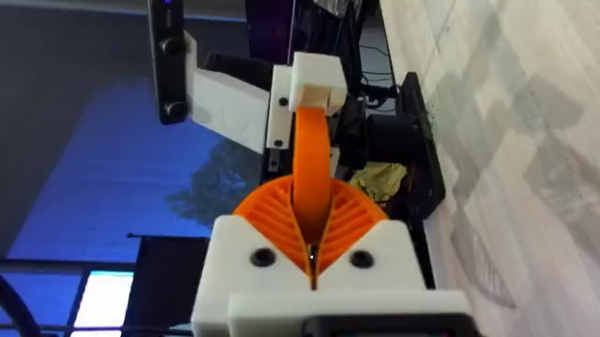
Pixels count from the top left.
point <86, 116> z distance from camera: 243.5 centimetres.
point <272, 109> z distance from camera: 27.7 centimetres.
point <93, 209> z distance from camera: 218.3 centimetres.
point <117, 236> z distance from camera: 213.0 centimetres.
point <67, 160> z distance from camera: 229.4 centimetres.
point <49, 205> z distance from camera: 217.3 centimetres.
